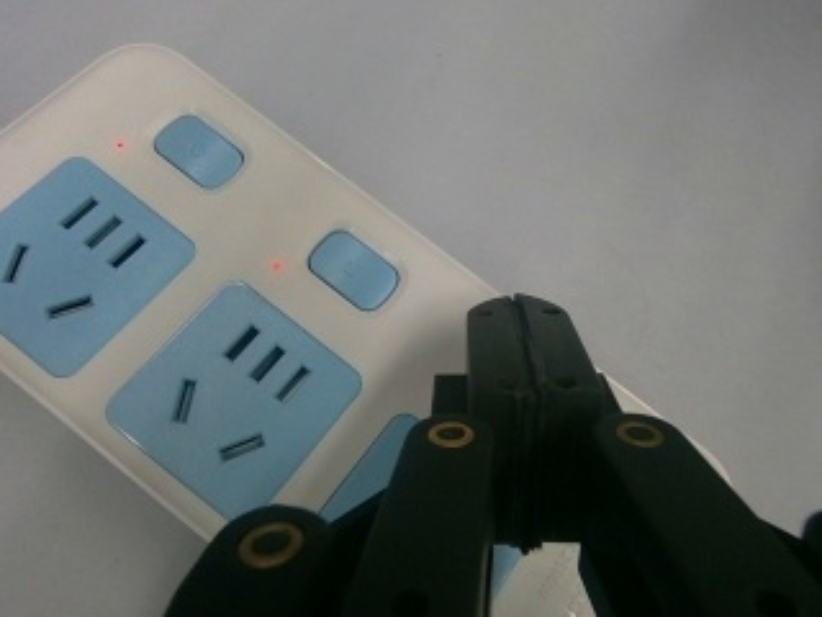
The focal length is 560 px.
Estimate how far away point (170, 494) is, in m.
0.099
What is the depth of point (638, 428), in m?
0.073
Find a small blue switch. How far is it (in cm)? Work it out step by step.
Position in the image: (196, 147)
Edge pixels: (167, 127), (230, 176)
Size in the image = sqrt((230 - 167)**2 + (176 - 127)**2) = 80 px
True size ~ 1.8 cm
Distance from the camera = focal length * true size / size in the image = 560 * 1.8 / 80 = 12.6 cm
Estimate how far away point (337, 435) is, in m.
0.105
